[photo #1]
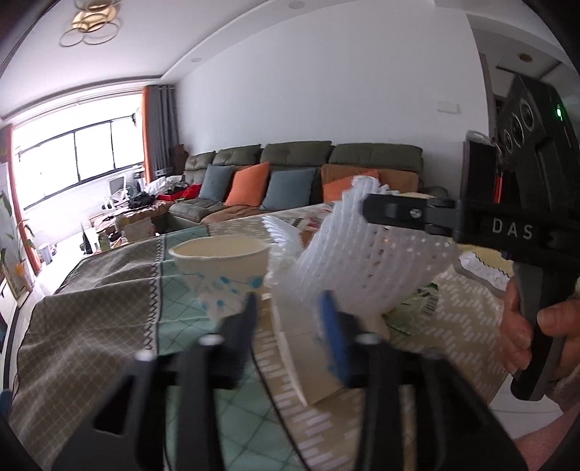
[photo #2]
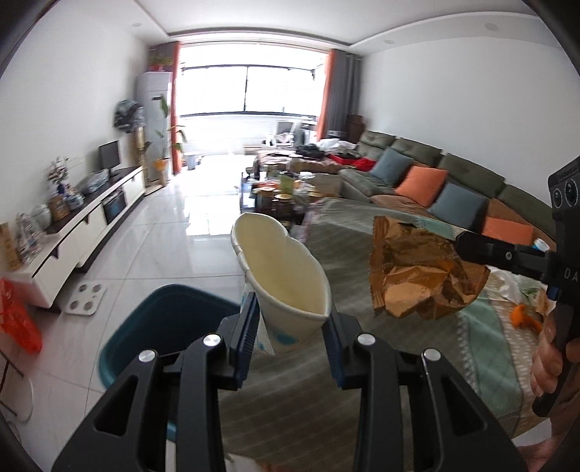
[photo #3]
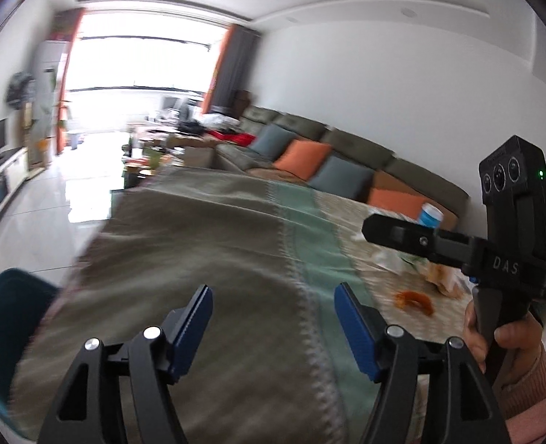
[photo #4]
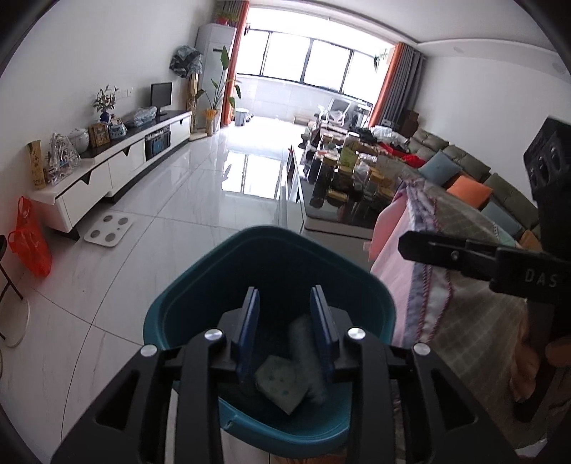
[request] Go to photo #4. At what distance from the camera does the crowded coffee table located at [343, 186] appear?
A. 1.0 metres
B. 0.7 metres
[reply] A
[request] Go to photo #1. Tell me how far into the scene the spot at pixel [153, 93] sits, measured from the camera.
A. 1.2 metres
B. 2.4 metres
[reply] B
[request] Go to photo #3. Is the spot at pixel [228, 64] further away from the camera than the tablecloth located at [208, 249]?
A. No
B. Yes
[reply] B
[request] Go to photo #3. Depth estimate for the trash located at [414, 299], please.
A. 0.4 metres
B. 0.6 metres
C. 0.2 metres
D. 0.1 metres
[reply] C
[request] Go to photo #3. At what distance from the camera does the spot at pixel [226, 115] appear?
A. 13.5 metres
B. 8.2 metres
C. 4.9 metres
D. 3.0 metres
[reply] D
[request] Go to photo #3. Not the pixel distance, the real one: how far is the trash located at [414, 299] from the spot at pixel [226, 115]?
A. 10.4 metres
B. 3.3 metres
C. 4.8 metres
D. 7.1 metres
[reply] B
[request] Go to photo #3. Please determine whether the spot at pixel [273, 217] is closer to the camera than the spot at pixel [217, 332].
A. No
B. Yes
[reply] A
